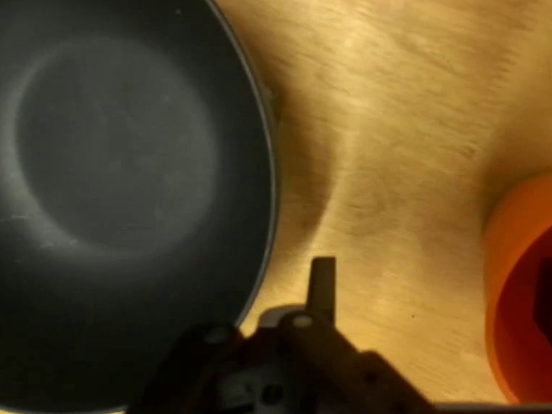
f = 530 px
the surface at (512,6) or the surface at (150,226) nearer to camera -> surface at (512,6)
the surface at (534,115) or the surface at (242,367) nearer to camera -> surface at (242,367)
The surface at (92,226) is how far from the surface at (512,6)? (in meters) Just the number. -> 0.199
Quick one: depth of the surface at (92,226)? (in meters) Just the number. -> 0.252
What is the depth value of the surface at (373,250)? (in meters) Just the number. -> 0.227
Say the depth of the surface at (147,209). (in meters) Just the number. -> 0.245
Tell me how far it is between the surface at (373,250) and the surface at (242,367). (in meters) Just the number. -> 0.126
